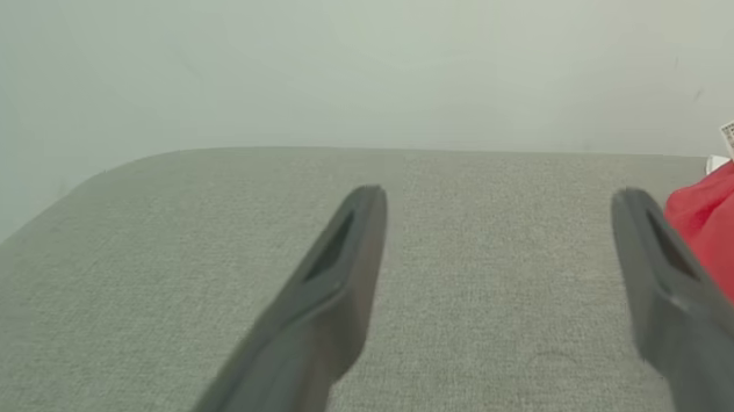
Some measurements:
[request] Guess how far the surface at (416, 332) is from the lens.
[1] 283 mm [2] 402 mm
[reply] 1
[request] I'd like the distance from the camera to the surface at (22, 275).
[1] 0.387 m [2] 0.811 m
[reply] 1
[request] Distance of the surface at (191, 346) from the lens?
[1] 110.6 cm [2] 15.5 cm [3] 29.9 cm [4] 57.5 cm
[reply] 3
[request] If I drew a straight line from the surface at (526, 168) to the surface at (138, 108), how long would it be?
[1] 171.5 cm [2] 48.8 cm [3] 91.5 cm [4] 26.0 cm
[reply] 2
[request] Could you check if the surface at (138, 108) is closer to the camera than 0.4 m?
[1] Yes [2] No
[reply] 2
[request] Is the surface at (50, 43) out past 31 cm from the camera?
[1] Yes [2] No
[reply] 1
